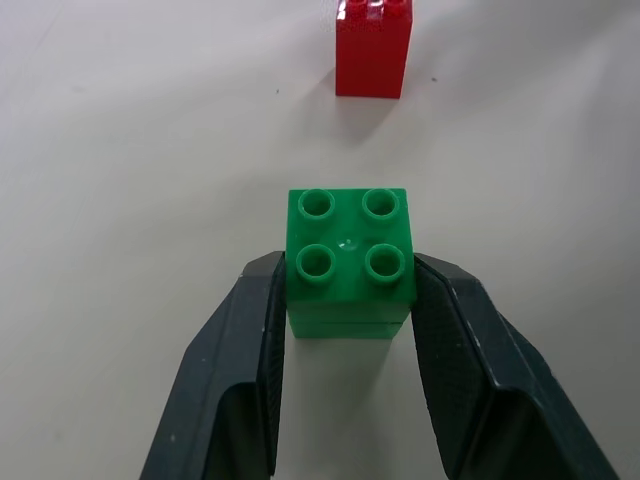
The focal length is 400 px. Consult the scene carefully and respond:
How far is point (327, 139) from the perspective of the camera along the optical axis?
0.183 meters

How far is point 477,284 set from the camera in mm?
74

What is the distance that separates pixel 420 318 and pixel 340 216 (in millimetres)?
30

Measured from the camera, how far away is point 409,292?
0.089 m

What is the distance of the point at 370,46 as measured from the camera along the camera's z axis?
171 mm

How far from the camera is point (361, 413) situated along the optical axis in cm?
10.6

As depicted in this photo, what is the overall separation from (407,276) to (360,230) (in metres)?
0.016

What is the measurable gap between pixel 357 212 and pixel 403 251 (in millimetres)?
15

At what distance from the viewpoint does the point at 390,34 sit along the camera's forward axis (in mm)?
165

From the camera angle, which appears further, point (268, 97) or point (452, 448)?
point (268, 97)

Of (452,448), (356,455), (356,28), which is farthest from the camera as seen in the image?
(356,28)

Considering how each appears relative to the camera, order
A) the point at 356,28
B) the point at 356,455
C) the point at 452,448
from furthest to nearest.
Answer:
the point at 356,28
the point at 356,455
the point at 452,448

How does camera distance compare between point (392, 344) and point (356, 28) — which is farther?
point (356, 28)

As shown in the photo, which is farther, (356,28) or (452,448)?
(356,28)

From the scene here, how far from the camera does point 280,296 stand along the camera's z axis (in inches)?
3.26

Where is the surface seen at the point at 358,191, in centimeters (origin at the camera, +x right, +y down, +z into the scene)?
(1.0, -1.2, 9.9)

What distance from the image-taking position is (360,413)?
10.6cm

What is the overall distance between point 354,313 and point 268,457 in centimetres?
3.9

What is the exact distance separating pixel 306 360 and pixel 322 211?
4.5 centimetres

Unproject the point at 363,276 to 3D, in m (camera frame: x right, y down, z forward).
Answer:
(0.010, 0.008, 0.091)

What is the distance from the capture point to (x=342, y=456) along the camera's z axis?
0.100 meters

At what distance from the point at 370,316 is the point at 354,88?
0.129 meters

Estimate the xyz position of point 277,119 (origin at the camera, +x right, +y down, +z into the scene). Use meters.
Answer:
(-0.021, -0.060, 0.192)
